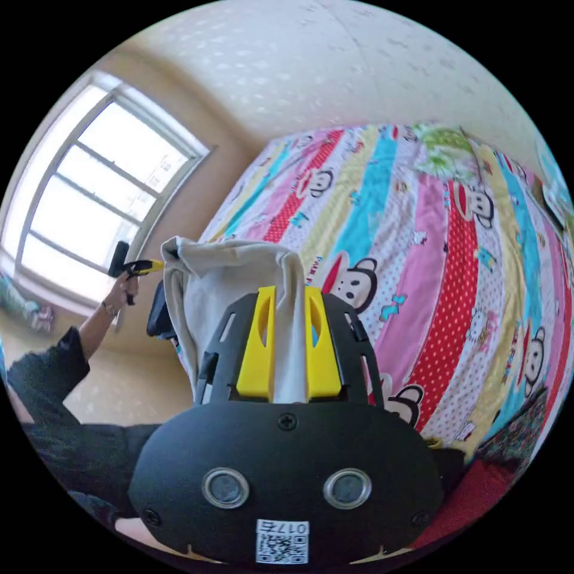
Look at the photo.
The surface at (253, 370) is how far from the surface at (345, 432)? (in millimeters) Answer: 44
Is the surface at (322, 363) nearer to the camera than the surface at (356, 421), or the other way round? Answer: surface at (356, 421)
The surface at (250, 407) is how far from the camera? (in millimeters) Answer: 49
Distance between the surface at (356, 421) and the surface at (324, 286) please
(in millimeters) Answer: 490
